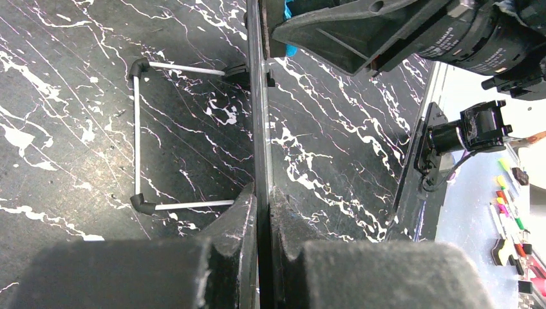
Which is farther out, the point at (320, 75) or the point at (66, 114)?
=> the point at (320, 75)
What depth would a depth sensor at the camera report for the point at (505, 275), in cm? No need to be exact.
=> about 67 cm
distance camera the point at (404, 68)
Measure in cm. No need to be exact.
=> about 60 cm
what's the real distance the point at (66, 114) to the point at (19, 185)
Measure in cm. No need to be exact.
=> about 7 cm
